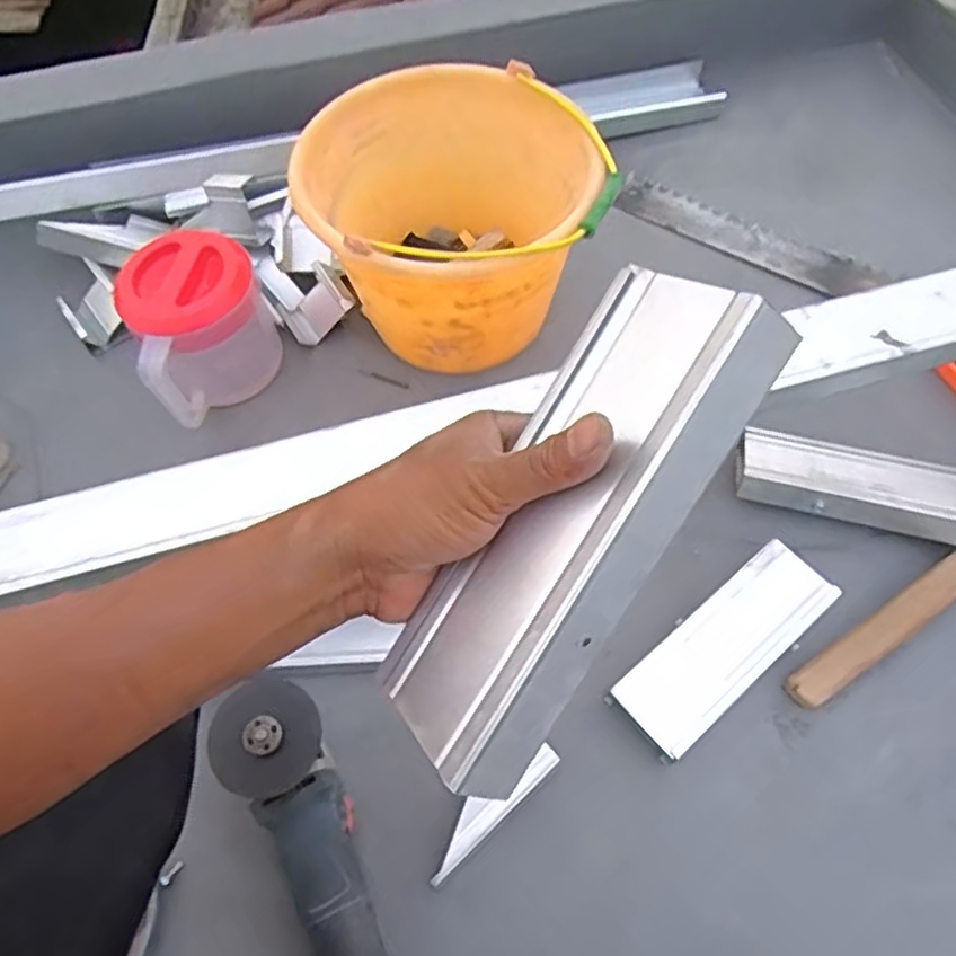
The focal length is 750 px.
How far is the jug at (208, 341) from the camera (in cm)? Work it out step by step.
Endpoints: (162, 234), (231, 406)
Real size ≈ 20.3 cm
Apparent size = √((231 − 162)² + (406 − 234)²) = 185 px
Depth = focal length × real size / apparent size = 750 × 20.3 / 185 = 82.3 cm
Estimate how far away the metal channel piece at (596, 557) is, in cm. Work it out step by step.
Endpoints: (753, 294), (446, 788)
Real size ≈ 23.8 cm
Apparent size = √((753 − 446)² + (788 − 294)²) = 582 px
Depth = focal length × real size / apparent size = 750 × 23.8 / 582 = 30.7 cm
